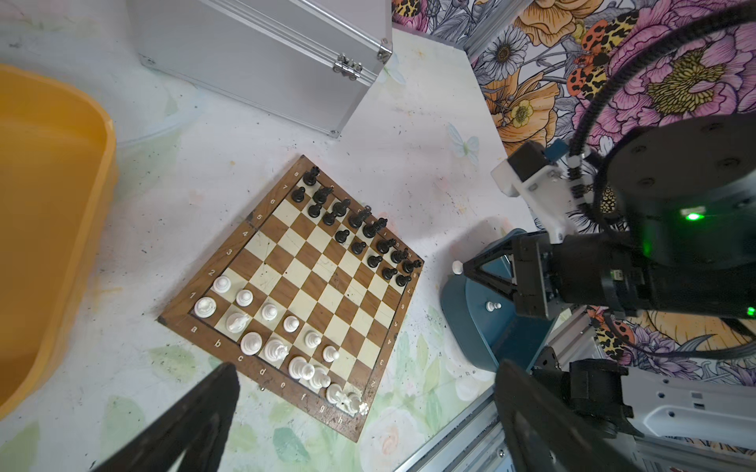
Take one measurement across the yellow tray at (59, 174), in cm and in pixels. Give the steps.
True size ~ 20.8 cm
Edge pixels: (58, 82), (58, 365)
Size in pixels = 365 - 82 = 283 px
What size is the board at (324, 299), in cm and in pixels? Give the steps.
True size ~ 23.8 cm
Edge pixels: (229, 237), (394, 344)
Size in pixels = sqrt((394 - 229)**2 + (344 - 237)**2) = 197 px
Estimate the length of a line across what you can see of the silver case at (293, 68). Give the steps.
True size ~ 27.0 cm
Edge pixels: (155, 68), (381, 68)
Size in pixels = 381 - 155 = 226 px
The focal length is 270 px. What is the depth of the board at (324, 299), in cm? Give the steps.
Depth = focal length * true size / size in pixels = 270 * 23.8 / 197 = 32.6 cm
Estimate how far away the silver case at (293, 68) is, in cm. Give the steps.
Depth = focal length * true size / size in pixels = 270 * 27.0 / 226 = 32.3 cm
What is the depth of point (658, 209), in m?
0.14
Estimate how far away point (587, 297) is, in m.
0.21
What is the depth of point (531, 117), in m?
0.70
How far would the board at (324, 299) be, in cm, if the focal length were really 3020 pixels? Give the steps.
Depth = focal length * true size / size in pixels = 3020 * 23.8 / 197 = 364.9 cm
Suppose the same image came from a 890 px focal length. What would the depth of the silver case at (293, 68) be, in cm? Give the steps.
Depth = focal length * true size / size in pixels = 890 * 27.0 / 226 = 106.3 cm
